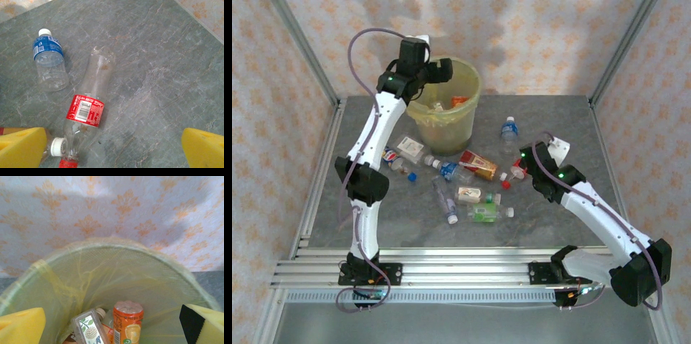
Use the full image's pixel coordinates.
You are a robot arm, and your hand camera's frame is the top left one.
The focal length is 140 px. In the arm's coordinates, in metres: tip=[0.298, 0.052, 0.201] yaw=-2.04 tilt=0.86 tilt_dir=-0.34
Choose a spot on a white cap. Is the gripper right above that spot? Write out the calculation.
White cap: at (57, 146)
Spot straight below the gripper: (128, 138)
Error right in the picture ≈ -0.117 m
Error up in the picture ≈ -0.013 m
Picture right, in the arm's axes = (cos(yaw), sin(yaw)) = (cos(-2.04), sin(-2.04)) = (-0.452, -0.892)
Picture up, in the arm's axes = (-sin(yaw), cos(yaw)) = (0.892, -0.452)
Move = error right · picture right + error up · picture up = -0.117 · (-0.452, -0.892) + (-0.013) · (0.892, -0.452) = (0.041, 0.110) m
Goal = tip + move = (0.298, 0.052) + (0.041, 0.110) = (0.339, 0.162) m
Length of the move = √(0.041² + 0.110²) = 0.117 m
Lined up (within 0.02 m)? 0.117 ≥ 0.02, so no
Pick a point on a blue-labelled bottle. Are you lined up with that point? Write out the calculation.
Blue-labelled bottle: at (51, 59)
Spot straight below the gripper: (128, 138)
Error right in the picture ≈ -0.155 m
Error up in the picture ≈ 0.156 m
Picture right, in the arm's axes = (cos(yaw), sin(yaw)) = (cos(-2.04), sin(-2.04)) = (-0.452, -0.892)
Picture up, in the arm's axes = (-sin(yaw), cos(yaw)) = (0.892, -0.452)
Move = error right · picture right + error up · picture up = -0.155 · (-0.452, -0.892) + 0.156 · (0.892, -0.452) = (0.209, 0.068) m
Goal = tip + move = (0.298, 0.052) + (0.209, 0.068) = (0.507, 0.120) m
Length of the move = √(0.209² + 0.068²) = 0.220 m
Lined up (within 0.02 m)? 0.220 ≥ 0.02, so no
